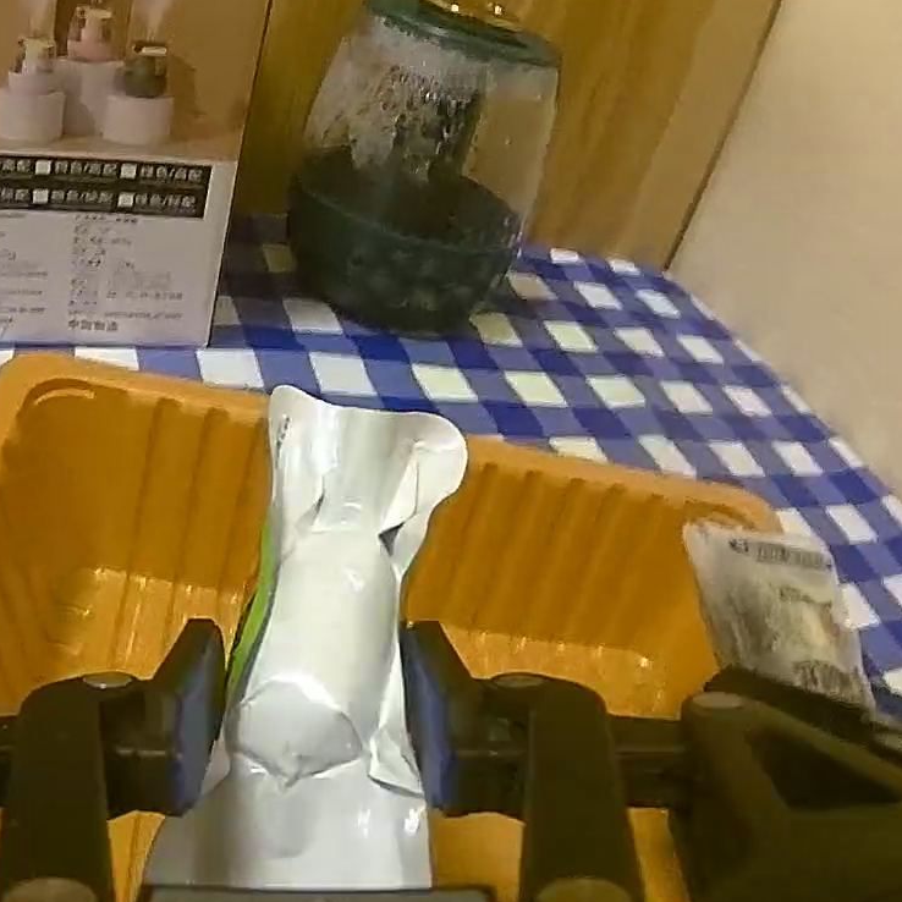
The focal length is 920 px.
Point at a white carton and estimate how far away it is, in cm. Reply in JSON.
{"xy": [92, 111], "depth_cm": 33.7}
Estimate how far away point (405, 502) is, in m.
0.17
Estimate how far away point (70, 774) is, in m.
0.08
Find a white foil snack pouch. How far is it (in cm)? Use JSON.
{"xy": [336, 612], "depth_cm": 14.5}
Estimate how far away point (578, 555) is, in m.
0.31
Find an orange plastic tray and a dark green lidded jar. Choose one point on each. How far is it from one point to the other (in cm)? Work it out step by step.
Orange plastic tray: at (98, 551), depth ≈ 29.6 cm
Dark green lidded jar: at (422, 172), depth ≈ 41.9 cm
Difference in the image plane ≈ 20.1 cm
Depth difference = 41.9 − 29.6 = 12.3 cm
Total distance = √(difference in the image plane² + depth difference²) = √(20.1² + 12.3²) = 23.6 cm
